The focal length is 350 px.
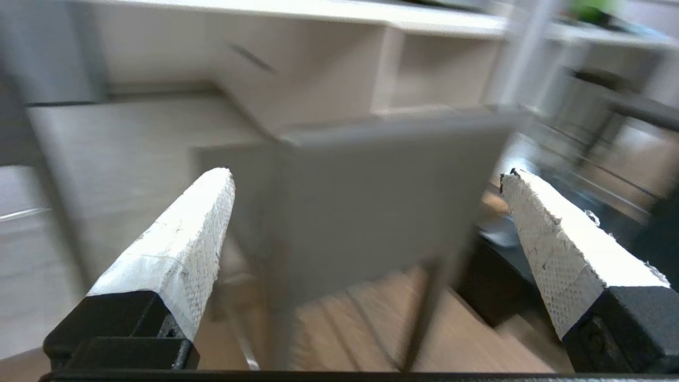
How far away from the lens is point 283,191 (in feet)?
1.054

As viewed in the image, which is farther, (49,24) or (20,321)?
(49,24)

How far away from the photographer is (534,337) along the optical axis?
1.135 meters

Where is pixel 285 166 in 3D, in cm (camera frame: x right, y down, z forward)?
(-4.9, -2.6, 31.0)

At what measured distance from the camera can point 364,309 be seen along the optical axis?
112.5cm

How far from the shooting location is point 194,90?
7.894 feet

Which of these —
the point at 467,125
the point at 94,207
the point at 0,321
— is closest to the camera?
the point at 467,125

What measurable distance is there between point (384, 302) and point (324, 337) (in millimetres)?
252

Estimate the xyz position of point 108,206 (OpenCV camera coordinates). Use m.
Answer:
(-0.917, 0.046, 1.352)

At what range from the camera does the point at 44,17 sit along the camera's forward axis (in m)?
1.745

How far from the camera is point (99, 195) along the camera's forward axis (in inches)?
55.09

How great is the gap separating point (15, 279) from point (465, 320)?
140.6 centimetres

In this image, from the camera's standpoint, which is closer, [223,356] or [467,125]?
[467,125]

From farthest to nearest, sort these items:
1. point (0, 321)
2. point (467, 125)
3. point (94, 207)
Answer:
1. point (94, 207)
2. point (0, 321)
3. point (467, 125)

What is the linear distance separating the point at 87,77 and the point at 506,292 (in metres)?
2.391

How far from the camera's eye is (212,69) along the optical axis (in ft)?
7.839

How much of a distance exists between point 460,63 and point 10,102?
142.8 centimetres

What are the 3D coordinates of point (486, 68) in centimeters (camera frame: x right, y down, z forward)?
(57.6, -49.7, 134.4)

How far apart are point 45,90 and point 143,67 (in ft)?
1.748

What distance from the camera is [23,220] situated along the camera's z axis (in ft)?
3.982

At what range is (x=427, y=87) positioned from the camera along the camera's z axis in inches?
62.31

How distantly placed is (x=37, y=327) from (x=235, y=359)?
53.1cm
